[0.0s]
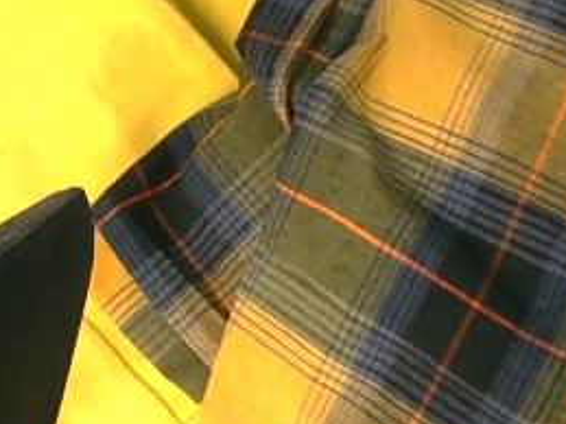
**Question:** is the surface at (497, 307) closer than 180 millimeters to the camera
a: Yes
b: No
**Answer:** b

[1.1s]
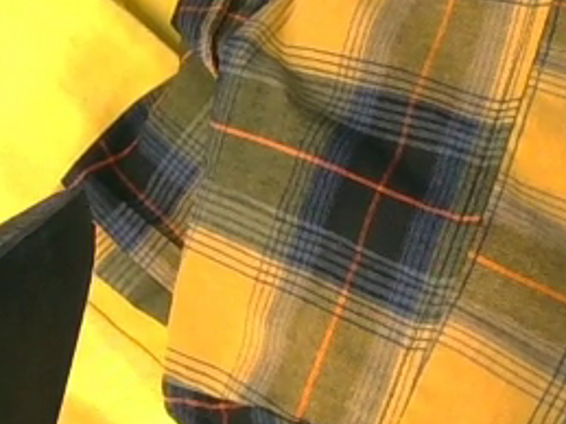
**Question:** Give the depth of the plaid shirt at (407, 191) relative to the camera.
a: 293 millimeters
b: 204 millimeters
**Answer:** a

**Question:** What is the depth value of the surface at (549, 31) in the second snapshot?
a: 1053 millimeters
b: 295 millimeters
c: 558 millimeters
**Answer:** b

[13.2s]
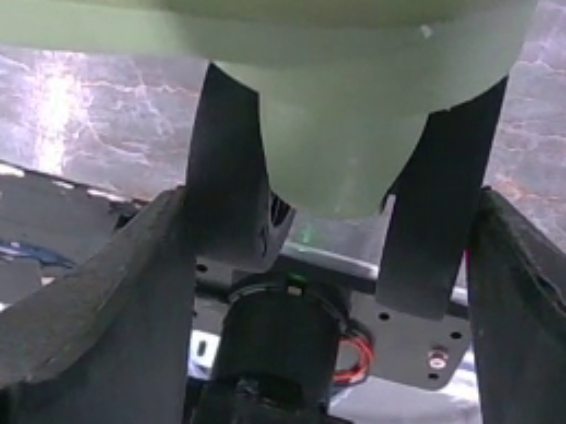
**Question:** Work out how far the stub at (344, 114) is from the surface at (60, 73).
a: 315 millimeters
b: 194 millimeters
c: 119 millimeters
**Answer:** a

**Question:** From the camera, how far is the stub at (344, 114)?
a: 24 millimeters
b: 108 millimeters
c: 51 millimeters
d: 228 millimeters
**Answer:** b

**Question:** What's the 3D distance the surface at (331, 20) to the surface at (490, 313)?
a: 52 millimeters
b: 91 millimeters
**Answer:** a

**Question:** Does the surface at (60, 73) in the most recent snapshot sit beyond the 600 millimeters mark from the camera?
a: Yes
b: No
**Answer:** b

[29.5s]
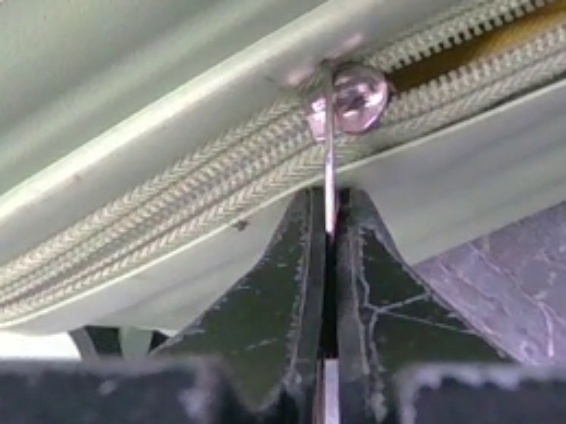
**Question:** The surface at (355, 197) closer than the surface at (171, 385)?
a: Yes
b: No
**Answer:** b

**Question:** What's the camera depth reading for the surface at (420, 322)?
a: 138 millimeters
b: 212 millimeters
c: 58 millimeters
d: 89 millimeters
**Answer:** d

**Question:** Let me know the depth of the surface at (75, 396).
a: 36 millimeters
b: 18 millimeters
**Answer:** a

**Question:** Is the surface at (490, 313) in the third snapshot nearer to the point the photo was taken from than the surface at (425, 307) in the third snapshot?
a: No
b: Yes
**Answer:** b

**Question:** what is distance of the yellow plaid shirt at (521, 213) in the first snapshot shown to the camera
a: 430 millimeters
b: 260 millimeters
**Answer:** b

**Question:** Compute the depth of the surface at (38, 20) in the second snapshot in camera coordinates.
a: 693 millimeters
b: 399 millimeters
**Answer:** b

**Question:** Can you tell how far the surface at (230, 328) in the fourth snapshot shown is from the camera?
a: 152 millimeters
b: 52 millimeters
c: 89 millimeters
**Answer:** c

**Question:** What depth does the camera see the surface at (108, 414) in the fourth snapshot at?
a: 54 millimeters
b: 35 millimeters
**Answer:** b

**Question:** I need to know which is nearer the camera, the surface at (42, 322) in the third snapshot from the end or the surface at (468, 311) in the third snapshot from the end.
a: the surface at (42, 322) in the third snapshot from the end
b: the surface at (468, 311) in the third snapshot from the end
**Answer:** a

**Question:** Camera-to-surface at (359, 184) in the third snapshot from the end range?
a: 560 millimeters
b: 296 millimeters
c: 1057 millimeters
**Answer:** b

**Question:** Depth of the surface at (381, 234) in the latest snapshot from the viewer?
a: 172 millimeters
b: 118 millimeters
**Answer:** b

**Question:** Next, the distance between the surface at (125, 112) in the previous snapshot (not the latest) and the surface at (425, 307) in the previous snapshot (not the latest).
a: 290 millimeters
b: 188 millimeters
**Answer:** a

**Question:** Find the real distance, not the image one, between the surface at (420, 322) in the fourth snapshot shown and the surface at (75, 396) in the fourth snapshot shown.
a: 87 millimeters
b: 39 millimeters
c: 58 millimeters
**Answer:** c

